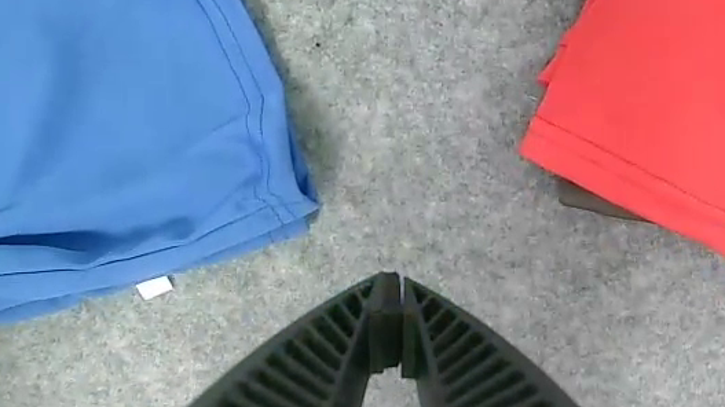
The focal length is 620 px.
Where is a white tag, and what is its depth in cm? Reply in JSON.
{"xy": [154, 289], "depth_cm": 28.2}
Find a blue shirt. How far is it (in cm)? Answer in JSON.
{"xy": [113, 109], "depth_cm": 27.4}
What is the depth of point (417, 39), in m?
0.28
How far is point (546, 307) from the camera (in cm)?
29.0
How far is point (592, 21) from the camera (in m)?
0.26
